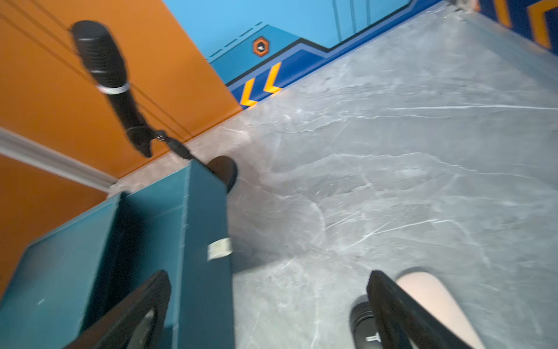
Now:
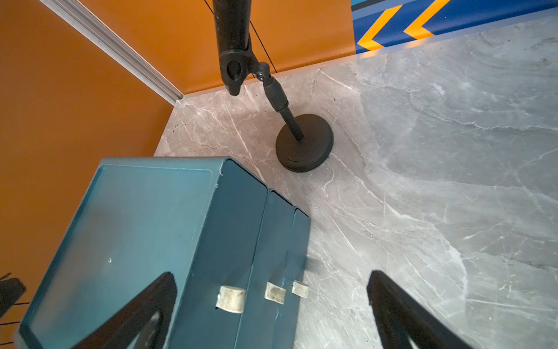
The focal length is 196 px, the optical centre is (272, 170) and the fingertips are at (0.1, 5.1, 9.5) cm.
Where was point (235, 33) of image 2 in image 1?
[128, 116]
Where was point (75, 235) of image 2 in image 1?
[9, 301]
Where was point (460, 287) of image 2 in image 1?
[320, 223]
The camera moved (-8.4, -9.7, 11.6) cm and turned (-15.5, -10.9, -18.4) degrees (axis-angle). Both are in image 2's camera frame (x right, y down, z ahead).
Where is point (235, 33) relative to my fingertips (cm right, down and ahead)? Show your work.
Same point in image 1: (128, 116)
Lens distortion: small
Without the rotation = (128, 116) rotated by (15.5, 10.9, 18.4) degrees = (195, 23)
Disparity in x = 195 − 235 = -40 px
Pixels from centre = 195 − 272 = -77 px
Depth = (focal length × move right − pixels from centre × move ahead) / disparity = (196 × (-8.4) − (-77) × 11.6) / (-40) = (-1646.4 − (-893.2)) / (-40) = -753.2 / (-40) = 18.8 cm
Right of the camera ≈ -3.6 cm
Down from the camera ≈ -12.3 cm
Offset = (right, down, depth) − fingertips = (-3.6, -12.3, 18.8) − (0.1, 5.1, 9.5) = (-3.7, -17.4, 9.3) cm
Between the fingers? no
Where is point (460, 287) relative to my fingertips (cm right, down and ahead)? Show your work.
Same point in image 1: (320, 223)
Lens distortion: small
Without the rotation = (320, 223) rotated by (15.5, 10.9, 18.4) degrees = (347, 189)
Disparity in x = 347 − 460 = -113 px
Pixels from centre = 347 − 272 = 75 px
Depth = (focal length × move right − pixels from centre × move ahead) / disparity = (196 × (-8.4) − 75 × 11.6) / (-113) = (-1646.4 − 870) / (-113) = -2516.4 / (-113) = 22.3 cm
Right of the camera ≈ 21.4 cm
Down from the camera ≈ 12.5 cm
Offset = (right, down, depth) − fingertips = (21.4, 12.5, 22.3) − (0.1, 5.1, 9.5) = (21.3, 7.4, 12.8) cm
Between the fingers? no
